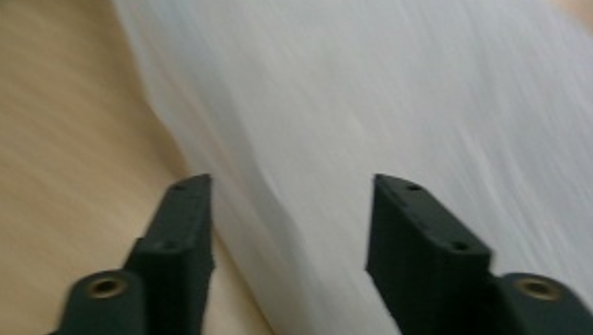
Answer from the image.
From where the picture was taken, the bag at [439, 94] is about 197 millimeters away.
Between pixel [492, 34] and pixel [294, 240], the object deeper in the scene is pixel [492, 34].
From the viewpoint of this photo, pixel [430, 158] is 180 millimeters away.
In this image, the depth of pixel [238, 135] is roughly 165 millimeters.
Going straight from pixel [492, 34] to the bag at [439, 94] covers 55 millimeters.
